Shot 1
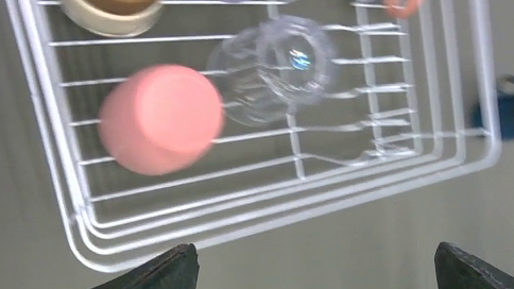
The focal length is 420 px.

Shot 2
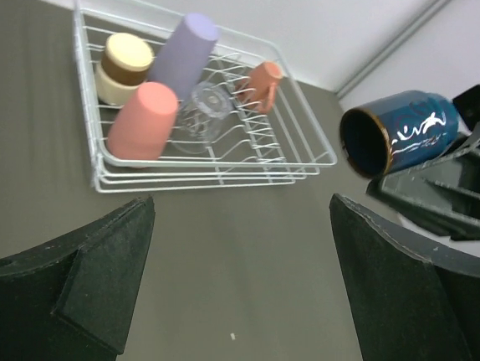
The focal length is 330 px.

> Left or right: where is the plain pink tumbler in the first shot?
left
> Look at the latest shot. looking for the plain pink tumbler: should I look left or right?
left
